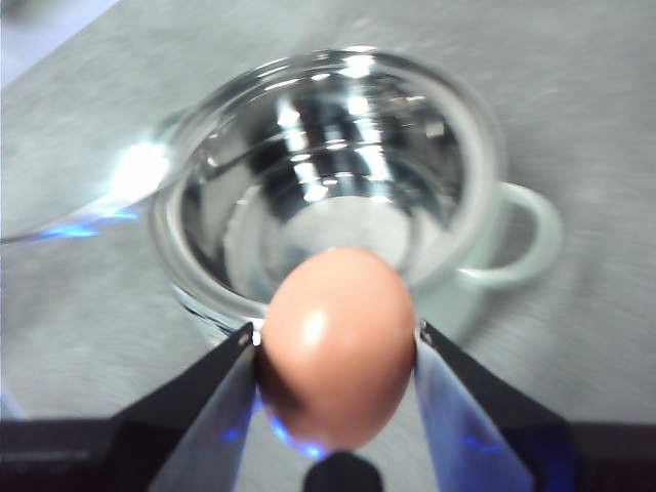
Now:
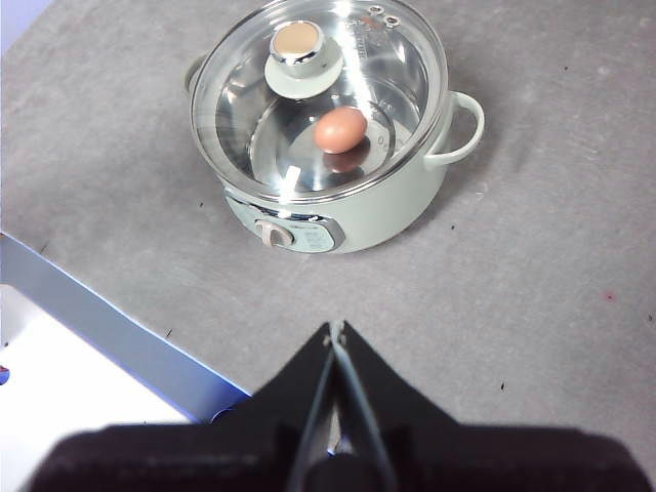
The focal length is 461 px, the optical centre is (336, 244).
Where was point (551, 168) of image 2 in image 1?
[630, 294]
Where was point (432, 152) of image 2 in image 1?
[474, 264]
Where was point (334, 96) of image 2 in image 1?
[341, 175]
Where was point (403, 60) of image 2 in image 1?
[434, 139]
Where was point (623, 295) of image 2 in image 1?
out of view
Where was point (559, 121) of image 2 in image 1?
[636, 231]
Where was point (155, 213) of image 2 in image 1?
[103, 299]
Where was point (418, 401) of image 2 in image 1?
on the gripper
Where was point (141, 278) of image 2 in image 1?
[65, 386]
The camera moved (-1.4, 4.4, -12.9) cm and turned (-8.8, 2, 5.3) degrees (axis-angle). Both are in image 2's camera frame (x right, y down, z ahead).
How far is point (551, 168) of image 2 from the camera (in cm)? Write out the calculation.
Same point in image 1: (630, 294)
Lens distortion: small
Corrected for the turn = (630, 294) rotated by (8.8, -2, -5.3) degrees = (608, 197)
Shift in x = 608 - 551 = 57 px
Pixels from centre = 608 - 336 = 272 px
Depth = (focal length · move right - pixels from centre · move ahead) / shift = (461 · (-1.4) - 272 · (-12.9)) / 57 = (-645.4 - (-3508.8)) / 57 = 2863.4 / 57 = 50.2 cm
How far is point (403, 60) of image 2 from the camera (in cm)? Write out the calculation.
Same point in image 1: (434, 139)
Lens distortion: small
Corrected for the turn = (434, 139) rotated by (8.8, -2, -5.3) degrees = (408, 54)
Shift in y = 54 - 60 = -6 px, too small to triangulate
Estimated depth ≈ 45.9 cm
